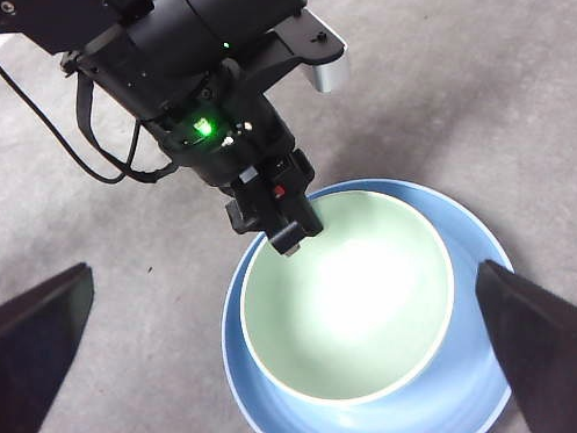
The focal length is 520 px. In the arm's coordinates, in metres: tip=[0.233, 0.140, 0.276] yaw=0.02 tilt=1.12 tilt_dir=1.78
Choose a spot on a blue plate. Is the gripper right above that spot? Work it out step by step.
Blue plate: pixel (459, 395)
Spot straight below the gripper: below the image
Offset right in the image: about 0.018 m
Offset up in the image: about 0.040 m
Image right, in the arm's axes = (cos(yaw), sin(yaw)) = (cos(0.02), sin(0.02)) = (1.000, 0.020)
Image up, in the arm's axes = (-sin(yaw), cos(yaw)) = (-0.020, 1.000)
Move = offset right * image right + offset up * image up = 0.018 * (1.000, 0.020) + 0.040 * (-0.020, 1.000) = (0.017, 0.040) m
Goal = tip + move = (0.233, 0.140) + (0.017, 0.040) = (0.250, 0.180) m
Distance to move = sqrt(0.017^2 + 0.040^2) = 0.043 m
Lined up (within 0.02 m)? 0.043 >= 0.02, so no
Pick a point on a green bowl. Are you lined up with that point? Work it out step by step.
Green bowl: pixel (346, 317)
Spot straight below the gripper: below the image
Offset right in the image: about -0.045 m
Offset up in the image: about 0.093 m
Image right, in the arm's axes = (cos(yaw), sin(yaw)) = (cos(0.02), sin(0.02)) = (1.000, 0.020)
Image up, in the arm's axes = (-sin(yaw), cos(yaw)) = (-0.020, 1.000)
Move = offset right * image right + offset up * image up = -0.045 * (1.000, 0.020) + 0.093 * (-0.020, 1.000) = (-0.047, 0.092) m
Goal = tip + move = (0.233, 0.140) + (-0.047, 0.092) = (0.186, 0.232) m
Distance to move = sqrt((-0.047)^2 + 0.092^2) = 0.103 m
Lined up (within 0.02 m)? 0.103 >= 0.02, so no
